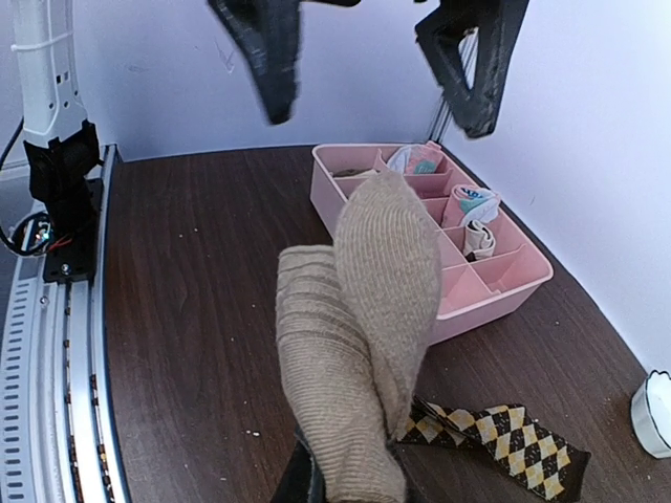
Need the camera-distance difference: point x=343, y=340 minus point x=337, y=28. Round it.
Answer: That's about -49 centimeters.
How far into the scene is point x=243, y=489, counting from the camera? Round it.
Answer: That's 24 centimeters.
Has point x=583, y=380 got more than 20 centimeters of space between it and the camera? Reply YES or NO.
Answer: YES.
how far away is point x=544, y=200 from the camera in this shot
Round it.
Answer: Somewhere near 61 centimeters.
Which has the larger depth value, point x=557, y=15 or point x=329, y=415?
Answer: The farther one is point x=557, y=15.
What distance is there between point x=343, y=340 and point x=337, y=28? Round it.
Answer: Roughly 65 centimeters in a straight line.
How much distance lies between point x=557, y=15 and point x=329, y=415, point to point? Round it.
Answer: Just about 76 centimeters.
